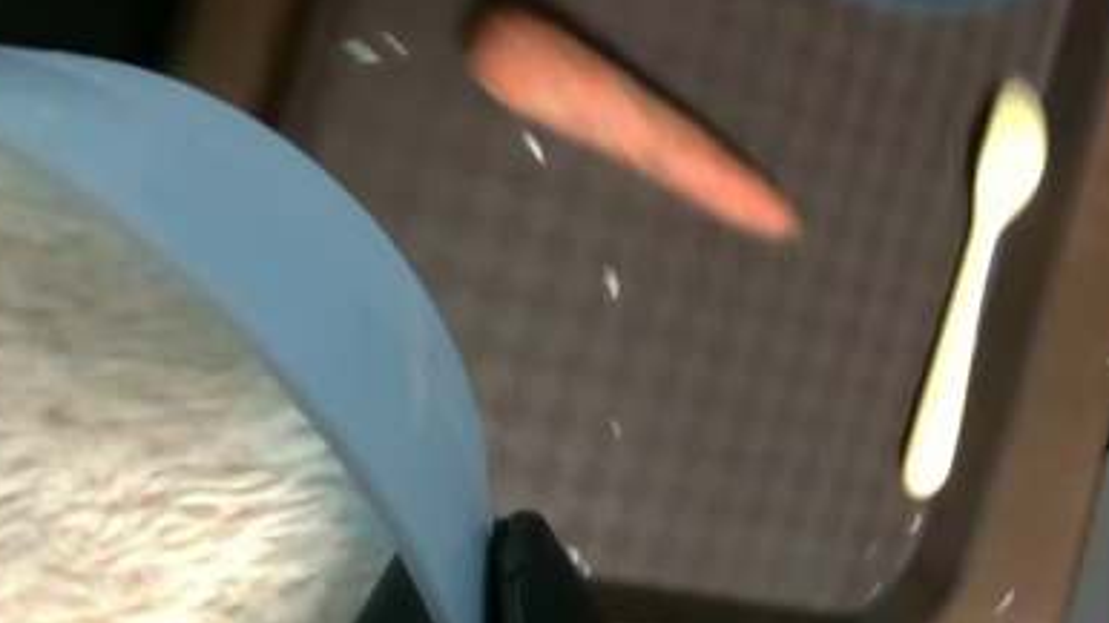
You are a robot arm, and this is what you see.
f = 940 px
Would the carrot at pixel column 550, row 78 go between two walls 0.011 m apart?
Nope
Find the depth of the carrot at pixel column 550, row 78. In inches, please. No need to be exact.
10 in
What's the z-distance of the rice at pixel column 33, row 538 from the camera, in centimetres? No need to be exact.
11 cm
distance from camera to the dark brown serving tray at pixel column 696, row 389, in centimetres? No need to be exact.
32 cm
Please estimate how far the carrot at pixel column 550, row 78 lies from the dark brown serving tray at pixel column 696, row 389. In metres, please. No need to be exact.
0.12 m
